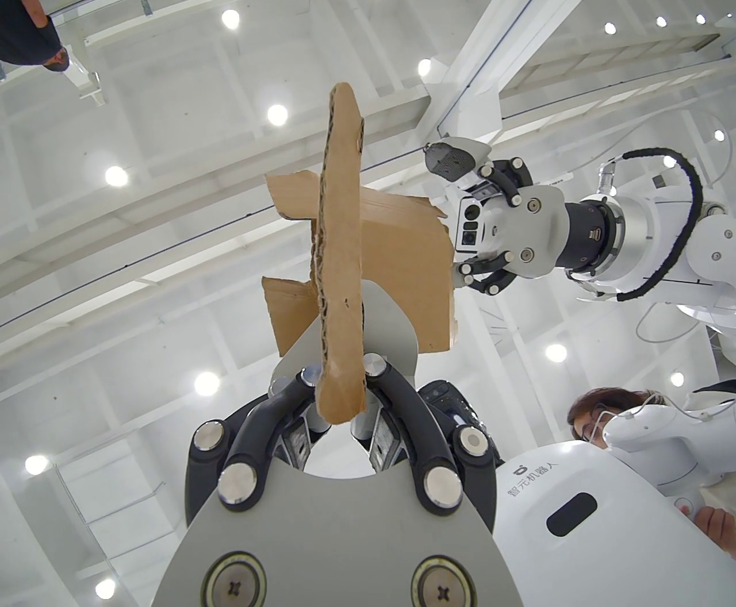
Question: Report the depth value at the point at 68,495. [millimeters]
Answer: 3867 mm

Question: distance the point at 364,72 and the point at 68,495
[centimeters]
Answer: 746.9 cm

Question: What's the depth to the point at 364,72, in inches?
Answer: 138.7 in

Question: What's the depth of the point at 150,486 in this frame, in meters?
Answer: 3.872 m

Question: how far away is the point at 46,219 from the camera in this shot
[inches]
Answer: 128.8 in

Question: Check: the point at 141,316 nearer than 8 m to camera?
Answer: yes

